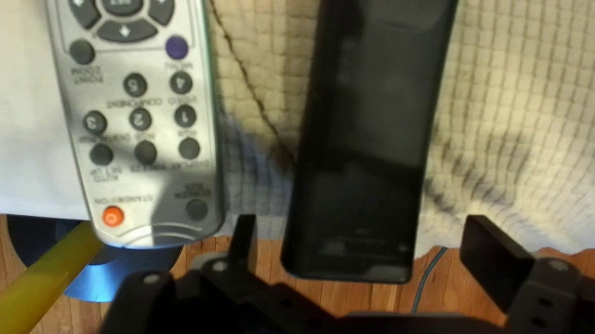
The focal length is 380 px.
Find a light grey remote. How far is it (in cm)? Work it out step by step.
Position in the image: (131, 45)
Edge pixels: (68, 127), (216, 109)
Size in the image = √((216 − 68)² + (127 − 109)²) = 149 px
True size ≈ 4.9 cm
Distance from the camera = focal length × true size ÷ size in the image = 380 × 4.9 ÷ 149 = 12.5 cm
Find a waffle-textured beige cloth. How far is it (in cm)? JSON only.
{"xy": [522, 155], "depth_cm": 17.5}
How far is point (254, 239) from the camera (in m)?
0.14
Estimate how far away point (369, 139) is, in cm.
14.1
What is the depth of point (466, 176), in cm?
17.9
